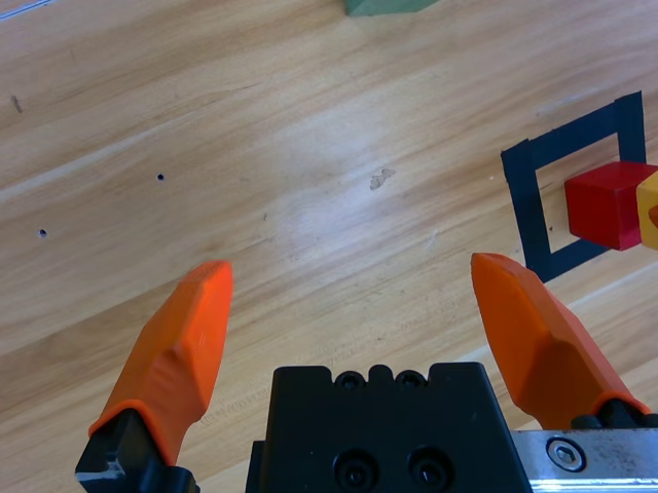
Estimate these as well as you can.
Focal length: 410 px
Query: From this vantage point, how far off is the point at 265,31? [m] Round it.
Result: Around 0.20 meters.
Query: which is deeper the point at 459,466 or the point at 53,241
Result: The more distant is the point at 53,241.
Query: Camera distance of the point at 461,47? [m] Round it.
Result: The point at 461,47 sits about 0.22 meters away.
